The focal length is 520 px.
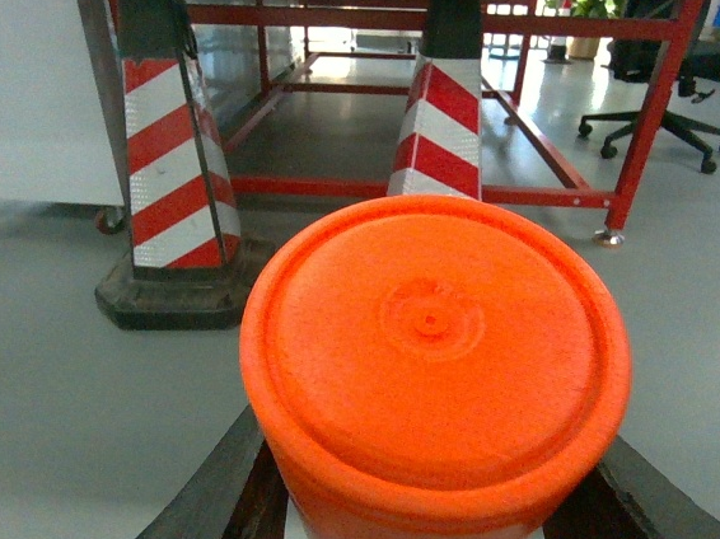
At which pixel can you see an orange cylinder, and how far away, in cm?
(434, 370), 6.2 cm

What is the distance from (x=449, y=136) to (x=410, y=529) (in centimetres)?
99.3

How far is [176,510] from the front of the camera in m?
0.066

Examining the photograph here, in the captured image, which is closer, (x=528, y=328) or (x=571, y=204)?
(x=528, y=328)

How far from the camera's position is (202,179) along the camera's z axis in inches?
39.32

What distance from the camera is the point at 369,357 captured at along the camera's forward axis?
0.205 ft

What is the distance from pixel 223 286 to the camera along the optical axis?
1.076 meters

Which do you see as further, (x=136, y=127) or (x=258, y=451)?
(x=136, y=127)

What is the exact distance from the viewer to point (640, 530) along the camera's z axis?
63mm

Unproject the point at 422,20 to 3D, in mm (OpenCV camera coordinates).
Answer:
(136, -544, 1122)

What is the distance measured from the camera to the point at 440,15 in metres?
0.922

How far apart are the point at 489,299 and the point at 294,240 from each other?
1.07 inches

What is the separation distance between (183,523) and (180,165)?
100.1 cm

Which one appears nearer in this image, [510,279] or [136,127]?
[510,279]

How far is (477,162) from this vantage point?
1.022m

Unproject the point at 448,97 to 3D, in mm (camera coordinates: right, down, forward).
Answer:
(165, -325, 967)

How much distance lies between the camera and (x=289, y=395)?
0.199ft
